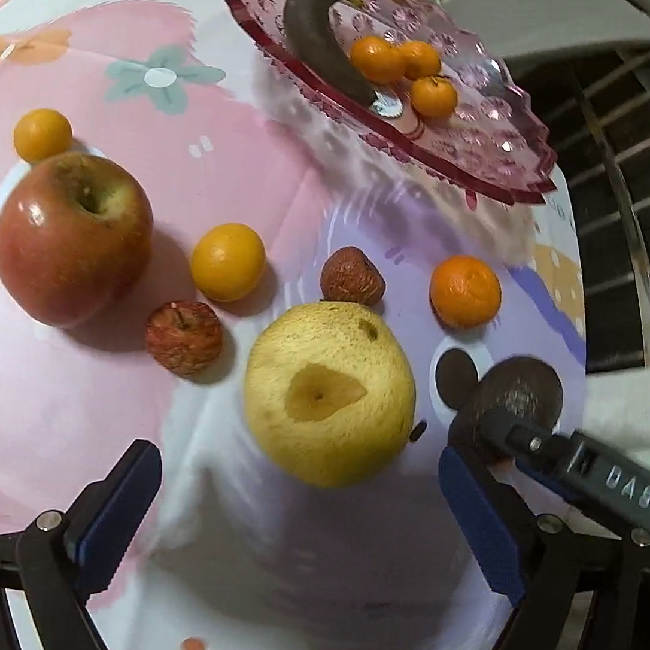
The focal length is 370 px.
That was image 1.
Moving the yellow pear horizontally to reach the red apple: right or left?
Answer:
left
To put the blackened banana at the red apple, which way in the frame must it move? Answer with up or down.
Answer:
down
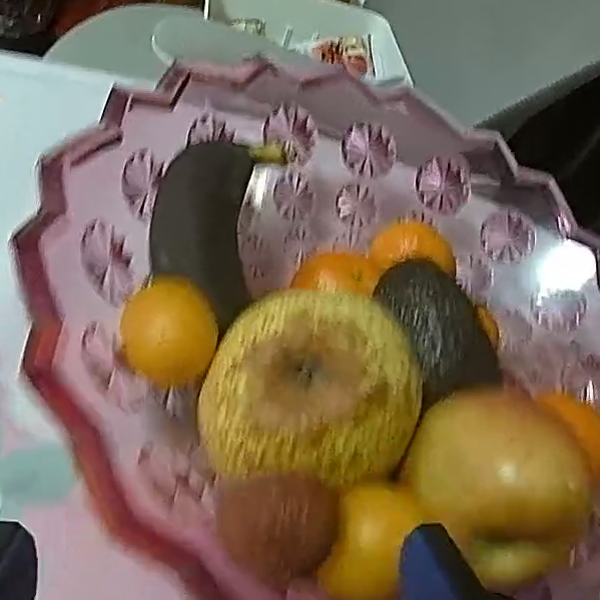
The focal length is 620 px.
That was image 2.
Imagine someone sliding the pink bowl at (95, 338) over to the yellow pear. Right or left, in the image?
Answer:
right
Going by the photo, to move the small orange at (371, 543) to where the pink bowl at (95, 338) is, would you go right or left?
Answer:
left
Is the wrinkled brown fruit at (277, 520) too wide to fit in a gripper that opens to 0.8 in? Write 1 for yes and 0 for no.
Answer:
1
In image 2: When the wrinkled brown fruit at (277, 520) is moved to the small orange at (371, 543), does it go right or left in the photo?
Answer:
right
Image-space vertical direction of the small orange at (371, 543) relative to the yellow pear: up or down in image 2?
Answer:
down
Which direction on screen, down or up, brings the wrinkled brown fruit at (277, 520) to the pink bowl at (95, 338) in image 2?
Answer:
up
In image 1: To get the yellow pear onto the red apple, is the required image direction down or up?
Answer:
up
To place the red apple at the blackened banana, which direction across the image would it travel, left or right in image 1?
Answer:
right
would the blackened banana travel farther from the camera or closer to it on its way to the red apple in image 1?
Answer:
closer
